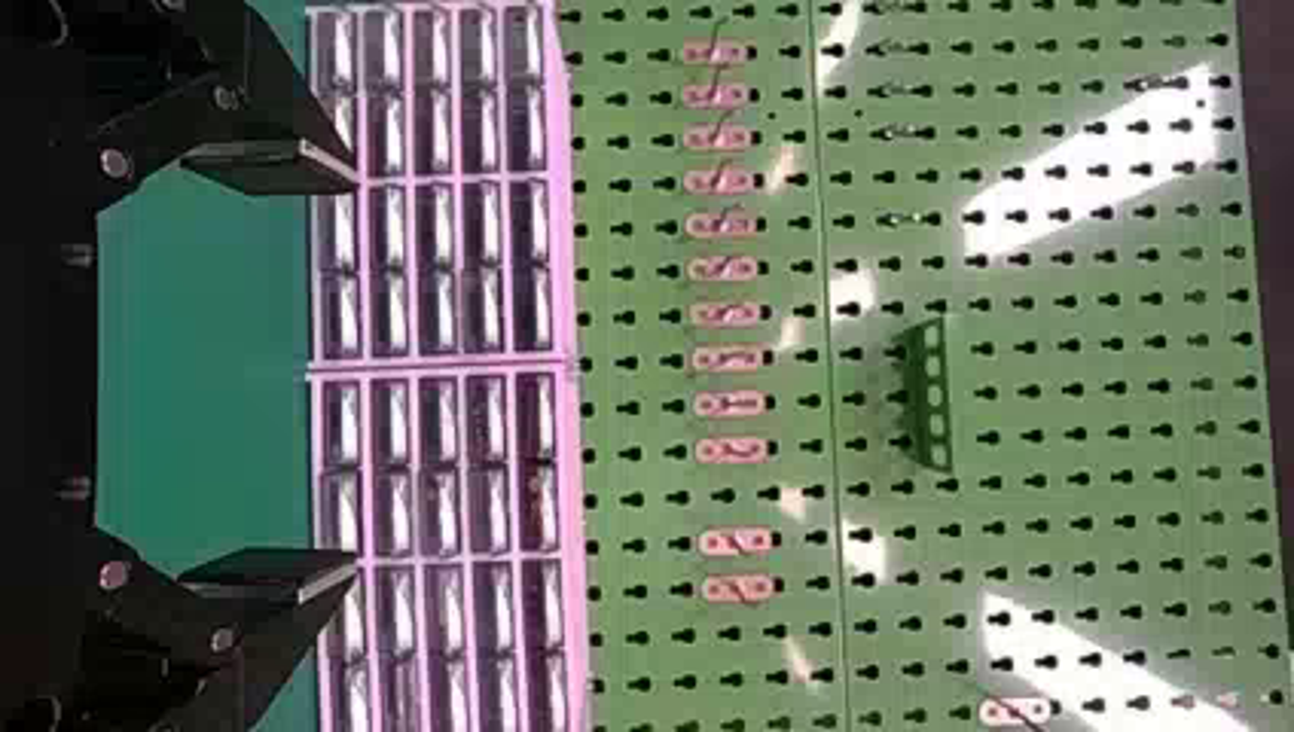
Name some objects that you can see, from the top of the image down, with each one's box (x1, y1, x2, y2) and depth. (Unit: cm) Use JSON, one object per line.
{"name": "green pegboard", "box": [562, 0, 1294, 732], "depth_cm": 69.8}
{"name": "pink storage rack", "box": [308, 3, 589, 732], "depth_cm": 56.9}
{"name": "pink plastic bracket", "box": [681, 40, 751, 67], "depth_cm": 74.5}
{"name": "pink plastic bracket", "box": [684, 82, 751, 110], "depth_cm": 74.2}
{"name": "pink plastic bracket", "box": [684, 122, 754, 152], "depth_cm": 73.9}
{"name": "pink plastic bracket", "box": [684, 165, 757, 195], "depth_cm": 73.6}
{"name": "pink plastic bracket", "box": [684, 210, 760, 241], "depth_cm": 73.4}
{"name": "pink plastic bracket", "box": [687, 256, 760, 284], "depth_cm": 73.1}
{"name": "pink plastic bracket", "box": [690, 302, 763, 329], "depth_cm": 72.8}
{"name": "pink plastic bracket", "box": [693, 345, 766, 372], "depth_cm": 72.4}
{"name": "pink plastic bracket", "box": [693, 390, 766, 418], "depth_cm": 72.2}
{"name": "pink plastic bracket", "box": [696, 436, 772, 464], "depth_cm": 72.0}
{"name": "pink plastic bracket", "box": [699, 528, 775, 558], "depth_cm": 71.5}
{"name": "pink plastic bracket", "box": [702, 573, 775, 604], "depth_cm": 71.3}

